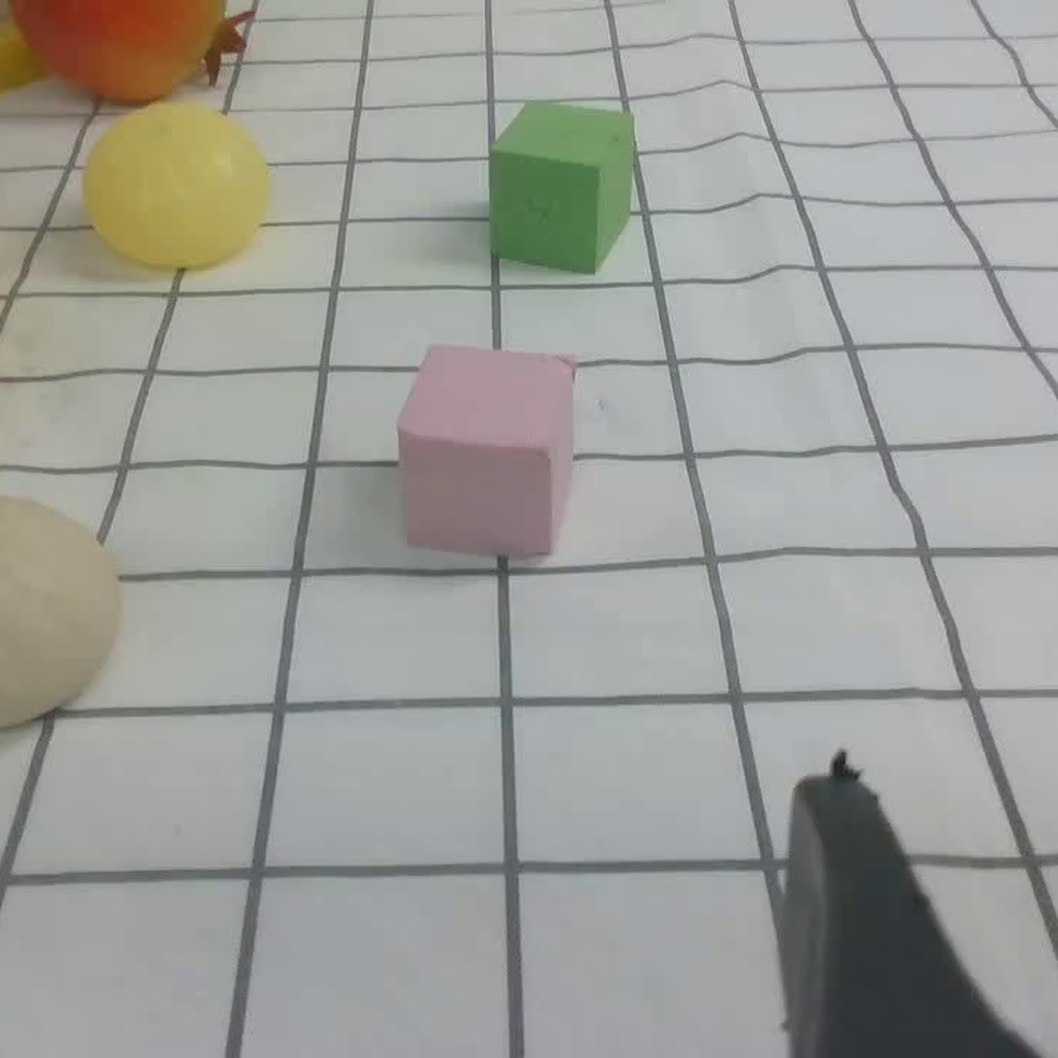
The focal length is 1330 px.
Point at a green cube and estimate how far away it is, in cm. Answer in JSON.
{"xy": [565, 144], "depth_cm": 38.0}
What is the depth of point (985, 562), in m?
0.30
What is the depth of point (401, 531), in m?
0.31
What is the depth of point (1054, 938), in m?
0.23
